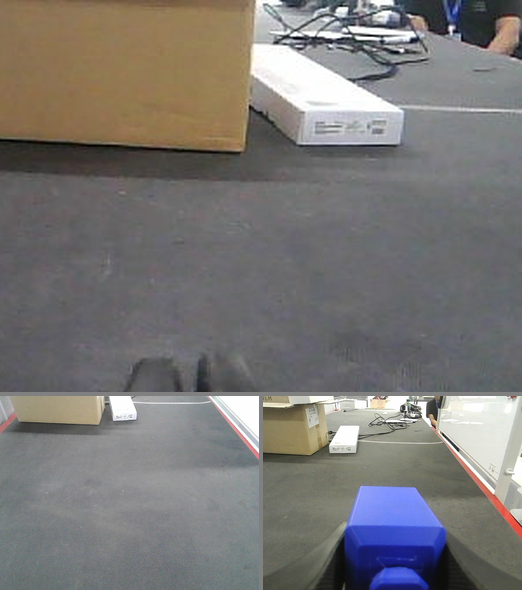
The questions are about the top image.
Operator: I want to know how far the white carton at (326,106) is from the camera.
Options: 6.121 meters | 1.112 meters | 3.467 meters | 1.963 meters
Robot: 1.112 meters
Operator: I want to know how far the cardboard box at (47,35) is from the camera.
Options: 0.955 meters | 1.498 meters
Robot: 0.955 meters
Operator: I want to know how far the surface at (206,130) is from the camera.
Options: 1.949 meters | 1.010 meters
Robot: 1.010 meters
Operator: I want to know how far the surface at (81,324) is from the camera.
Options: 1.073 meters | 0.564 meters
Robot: 0.564 meters
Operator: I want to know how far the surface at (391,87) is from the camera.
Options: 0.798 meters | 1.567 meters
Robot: 1.567 meters
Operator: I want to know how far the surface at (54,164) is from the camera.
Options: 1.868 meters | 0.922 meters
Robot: 0.922 meters
